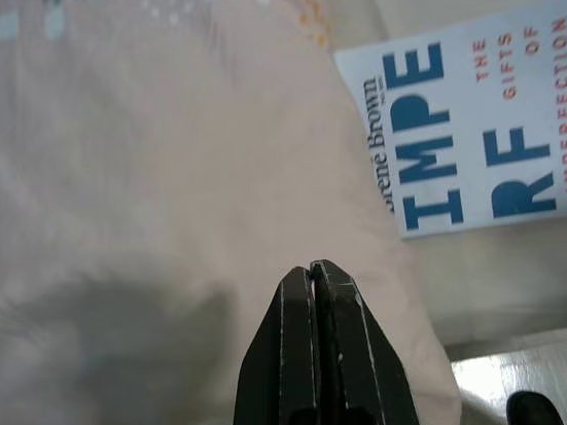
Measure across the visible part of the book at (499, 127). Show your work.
Actual span ≈ 14.7 cm
Endpoints: (471, 22), (524, 221)
Apparent span = √((524 - 471)² + (221 - 22)²) = 206 px
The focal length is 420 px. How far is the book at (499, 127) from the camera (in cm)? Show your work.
Depth = focal length · actual span / apparent span = 420 · 14.7 / 206 = 30.0 cm
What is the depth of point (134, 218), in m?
0.223
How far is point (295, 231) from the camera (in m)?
0.236
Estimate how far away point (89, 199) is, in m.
0.231
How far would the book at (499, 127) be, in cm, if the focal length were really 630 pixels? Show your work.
Depth = focal length · actual span / apparent span = 630 · 14.7 / 206 = 45.0 cm
